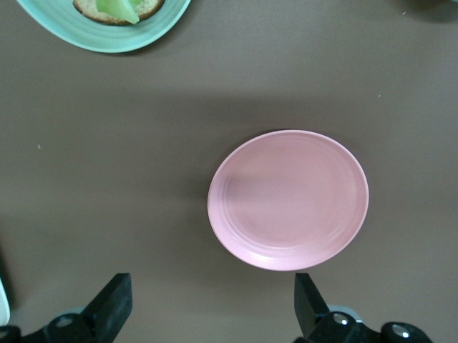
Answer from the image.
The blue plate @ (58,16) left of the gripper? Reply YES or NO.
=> YES
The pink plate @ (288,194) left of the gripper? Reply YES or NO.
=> NO
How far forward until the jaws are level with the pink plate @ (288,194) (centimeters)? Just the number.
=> 20.1
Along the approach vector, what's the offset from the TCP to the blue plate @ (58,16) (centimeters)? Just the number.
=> 13.7
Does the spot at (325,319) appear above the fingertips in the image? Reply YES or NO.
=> NO
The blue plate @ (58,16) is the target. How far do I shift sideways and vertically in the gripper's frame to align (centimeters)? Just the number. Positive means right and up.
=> [-16.7, 21.4]
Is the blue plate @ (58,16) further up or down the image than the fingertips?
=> up
